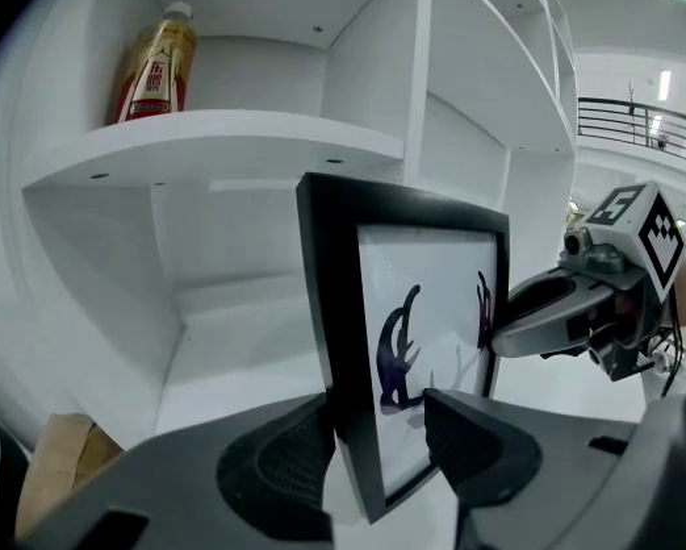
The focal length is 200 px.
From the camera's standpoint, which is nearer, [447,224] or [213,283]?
[447,224]

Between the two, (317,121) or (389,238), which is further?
(317,121)

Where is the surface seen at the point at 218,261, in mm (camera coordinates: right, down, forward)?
(-208, -25, 316)

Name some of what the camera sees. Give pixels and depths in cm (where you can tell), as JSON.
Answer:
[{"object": "bottle", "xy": [153, 73]}, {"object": "shelf", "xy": [214, 150], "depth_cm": 11.1}]

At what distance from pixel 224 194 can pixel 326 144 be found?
256 mm

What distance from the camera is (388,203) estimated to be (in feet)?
0.243

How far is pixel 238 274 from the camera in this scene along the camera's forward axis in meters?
0.336

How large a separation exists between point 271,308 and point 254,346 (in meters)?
0.089

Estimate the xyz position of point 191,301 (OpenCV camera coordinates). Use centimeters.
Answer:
(-26.4, 4.1, 30.9)

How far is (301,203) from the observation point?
6.8 centimetres

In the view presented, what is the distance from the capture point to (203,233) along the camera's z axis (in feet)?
0.961

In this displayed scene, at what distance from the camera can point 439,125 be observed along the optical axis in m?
0.399

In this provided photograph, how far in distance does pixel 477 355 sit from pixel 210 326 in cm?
37.4

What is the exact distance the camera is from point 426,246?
8.7cm

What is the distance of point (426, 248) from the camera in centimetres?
8.7

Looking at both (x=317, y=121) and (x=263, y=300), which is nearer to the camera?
(x=317, y=121)

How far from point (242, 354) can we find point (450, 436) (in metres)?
0.279

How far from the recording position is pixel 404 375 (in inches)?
3.24
